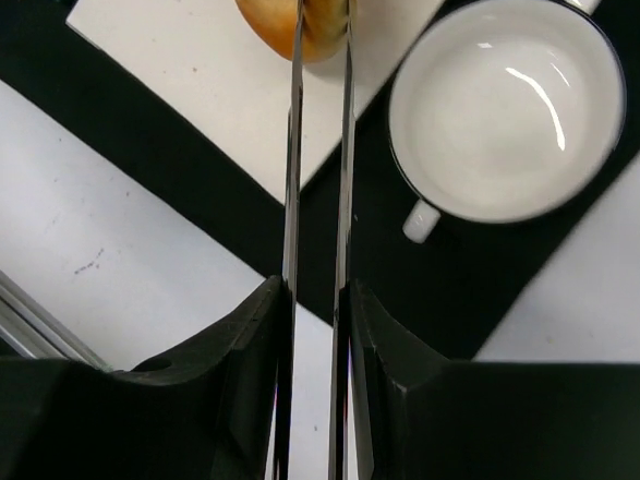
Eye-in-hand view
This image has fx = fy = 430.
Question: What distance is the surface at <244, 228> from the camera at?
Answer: 30 centimeters, roughly.

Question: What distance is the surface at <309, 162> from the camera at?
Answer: 27 centimeters, roughly.

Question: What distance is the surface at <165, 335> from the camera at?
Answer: 35 centimeters, roughly.

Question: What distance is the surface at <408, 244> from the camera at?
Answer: 26 centimeters, roughly.

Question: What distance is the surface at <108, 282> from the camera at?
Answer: 36 centimeters, roughly.

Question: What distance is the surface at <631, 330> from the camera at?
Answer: 24 centimeters, roughly.

